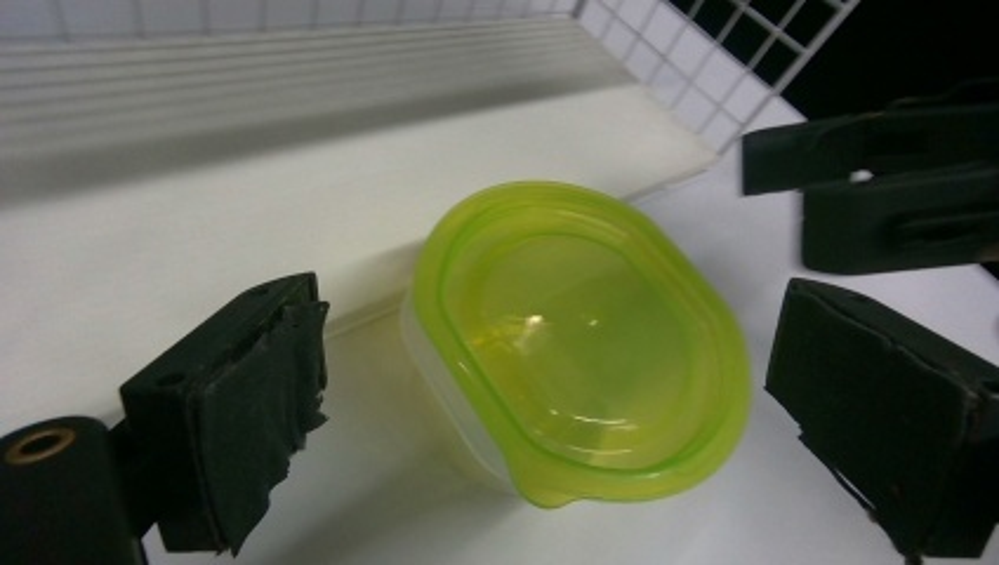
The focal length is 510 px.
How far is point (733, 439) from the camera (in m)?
0.142
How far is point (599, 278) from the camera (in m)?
0.167
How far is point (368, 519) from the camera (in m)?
0.154
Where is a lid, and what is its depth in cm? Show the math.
Position in the image: (583, 342)
Edges: (476, 194), (676, 494)
Size in the image = sqrt((676 - 476)^2 + (494 - 194)^2) = 361 px
Real size ≈ 10.1 cm
Distance = focal length * real size / size in the image = 510 * 10.1 / 361 = 14.3 cm
